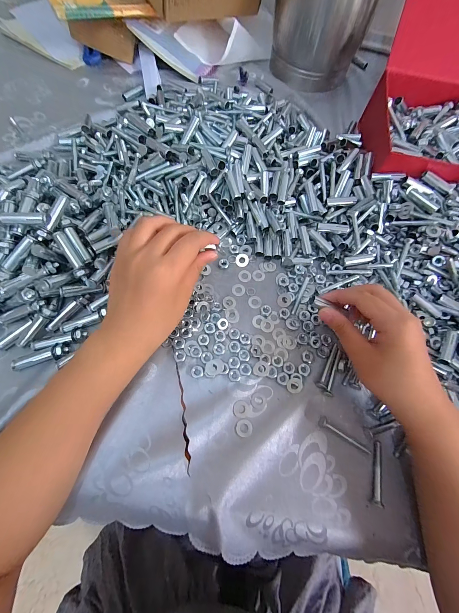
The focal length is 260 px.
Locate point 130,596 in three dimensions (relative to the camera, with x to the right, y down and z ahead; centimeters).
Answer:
(-12.1, 35.3, 31.2)

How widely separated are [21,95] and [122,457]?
581 millimetres

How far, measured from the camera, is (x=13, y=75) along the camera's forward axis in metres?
0.44

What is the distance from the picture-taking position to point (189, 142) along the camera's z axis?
34.0cm

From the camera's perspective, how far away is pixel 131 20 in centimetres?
42.0

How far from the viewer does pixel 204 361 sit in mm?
278

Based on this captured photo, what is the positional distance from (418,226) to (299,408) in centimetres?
26.8

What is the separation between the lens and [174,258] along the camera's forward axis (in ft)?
0.68

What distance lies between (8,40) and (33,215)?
0.49 metres

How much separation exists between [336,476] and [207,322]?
203mm

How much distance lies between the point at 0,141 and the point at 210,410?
493 mm

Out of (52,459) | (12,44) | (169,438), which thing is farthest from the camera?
(12,44)

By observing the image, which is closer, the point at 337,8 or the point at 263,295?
the point at 263,295

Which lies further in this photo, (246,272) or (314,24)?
(314,24)

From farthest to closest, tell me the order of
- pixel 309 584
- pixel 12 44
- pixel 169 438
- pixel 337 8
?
1. pixel 12 44
2. pixel 337 8
3. pixel 309 584
4. pixel 169 438

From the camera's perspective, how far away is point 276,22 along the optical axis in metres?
0.43

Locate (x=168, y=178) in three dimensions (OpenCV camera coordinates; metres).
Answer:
(-0.080, -0.165, 0.331)

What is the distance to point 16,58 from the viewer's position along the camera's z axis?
457 millimetres

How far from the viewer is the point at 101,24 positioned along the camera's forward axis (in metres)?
0.45

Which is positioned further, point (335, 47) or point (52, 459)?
point (335, 47)

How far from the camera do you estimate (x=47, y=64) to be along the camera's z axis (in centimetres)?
45.4

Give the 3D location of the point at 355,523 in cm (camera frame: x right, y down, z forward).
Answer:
(11.8, 20.1, 23.7)

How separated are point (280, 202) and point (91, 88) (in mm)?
405
